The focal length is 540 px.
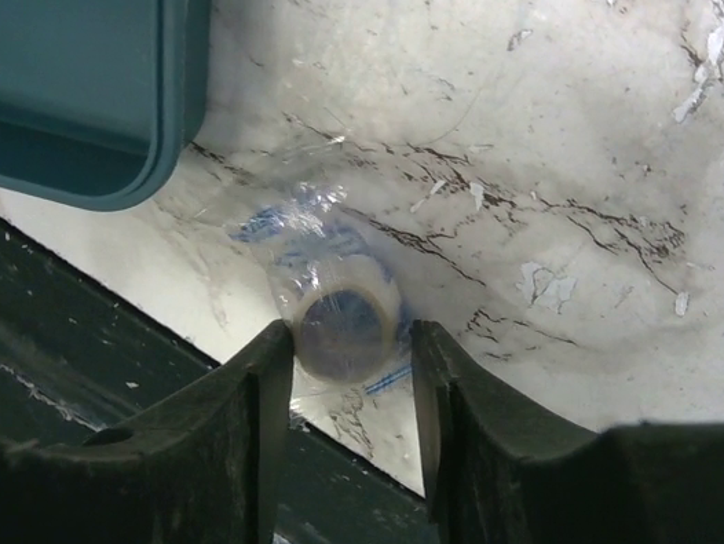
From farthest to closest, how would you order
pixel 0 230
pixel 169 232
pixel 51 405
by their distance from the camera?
pixel 51 405 > pixel 0 230 > pixel 169 232

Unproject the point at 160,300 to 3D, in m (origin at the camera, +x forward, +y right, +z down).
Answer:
(0.180, -0.066, 0.009)

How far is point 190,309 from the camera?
0.582ft

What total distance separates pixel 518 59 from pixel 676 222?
0.166 ft

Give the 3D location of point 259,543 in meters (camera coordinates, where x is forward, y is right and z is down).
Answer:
(0.100, -0.019, 0.050)

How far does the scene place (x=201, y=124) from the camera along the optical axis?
5.68 inches

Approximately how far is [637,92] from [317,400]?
127 mm

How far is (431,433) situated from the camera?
106mm

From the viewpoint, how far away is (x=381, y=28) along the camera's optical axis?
0.120 meters

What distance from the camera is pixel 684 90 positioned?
0.349ft

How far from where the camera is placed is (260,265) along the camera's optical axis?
0.526ft

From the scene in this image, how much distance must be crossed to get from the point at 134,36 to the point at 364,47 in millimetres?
59

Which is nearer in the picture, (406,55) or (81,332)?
(406,55)

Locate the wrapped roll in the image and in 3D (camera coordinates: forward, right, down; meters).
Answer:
(344, 324), at (0.142, -0.004, 0.014)

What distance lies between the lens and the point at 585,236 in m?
0.126

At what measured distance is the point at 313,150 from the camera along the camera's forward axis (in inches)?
5.46

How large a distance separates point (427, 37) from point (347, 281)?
6.1 cm

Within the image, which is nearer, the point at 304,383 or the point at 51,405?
the point at 304,383

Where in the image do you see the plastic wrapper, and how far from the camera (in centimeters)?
(300, 241), 15.2 centimeters
